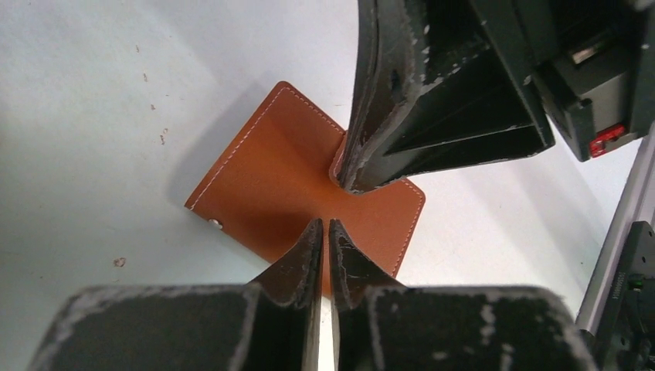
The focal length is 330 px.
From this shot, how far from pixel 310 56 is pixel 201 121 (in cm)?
8.2

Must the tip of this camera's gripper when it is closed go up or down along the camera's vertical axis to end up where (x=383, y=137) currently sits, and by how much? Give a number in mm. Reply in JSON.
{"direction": "up", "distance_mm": 33}

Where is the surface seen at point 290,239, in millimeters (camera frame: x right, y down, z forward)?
(-19, 25, 160)

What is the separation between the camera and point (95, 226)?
0.134m

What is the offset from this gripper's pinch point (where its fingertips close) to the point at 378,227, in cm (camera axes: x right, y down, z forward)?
(2.8, 0.4, 2.9)

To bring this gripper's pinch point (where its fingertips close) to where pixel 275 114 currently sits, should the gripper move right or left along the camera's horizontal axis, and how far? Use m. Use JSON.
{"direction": "left", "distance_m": 0.025}

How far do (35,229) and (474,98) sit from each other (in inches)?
6.51

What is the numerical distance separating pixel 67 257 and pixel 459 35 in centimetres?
15.4

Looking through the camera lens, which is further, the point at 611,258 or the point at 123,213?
the point at 611,258

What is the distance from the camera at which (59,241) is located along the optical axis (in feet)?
0.418

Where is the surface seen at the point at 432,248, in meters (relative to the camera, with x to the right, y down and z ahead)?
(0.067, 0.040, 0.215)

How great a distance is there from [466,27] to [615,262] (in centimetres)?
36.4

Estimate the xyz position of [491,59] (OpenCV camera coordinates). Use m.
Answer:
(0.045, -0.035, 0.092)

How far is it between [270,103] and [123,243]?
9.1cm

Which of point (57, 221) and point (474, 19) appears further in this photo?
point (57, 221)

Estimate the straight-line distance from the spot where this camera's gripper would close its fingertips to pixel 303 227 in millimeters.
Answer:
18

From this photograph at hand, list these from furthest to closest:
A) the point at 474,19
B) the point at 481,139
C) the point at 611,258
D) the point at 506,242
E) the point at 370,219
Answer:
the point at 611,258 > the point at 506,242 > the point at 370,219 > the point at 481,139 > the point at 474,19

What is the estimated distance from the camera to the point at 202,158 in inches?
6.31

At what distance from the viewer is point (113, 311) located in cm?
3.2

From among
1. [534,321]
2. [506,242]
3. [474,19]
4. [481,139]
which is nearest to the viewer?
[534,321]

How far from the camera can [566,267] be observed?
28.1cm

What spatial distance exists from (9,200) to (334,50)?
18.0 centimetres

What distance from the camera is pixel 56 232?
128 mm

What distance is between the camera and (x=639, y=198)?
0.374m

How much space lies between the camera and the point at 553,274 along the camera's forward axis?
27.0 cm

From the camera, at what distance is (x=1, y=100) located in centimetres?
12.9

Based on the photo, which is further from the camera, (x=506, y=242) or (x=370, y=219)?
(x=506, y=242)
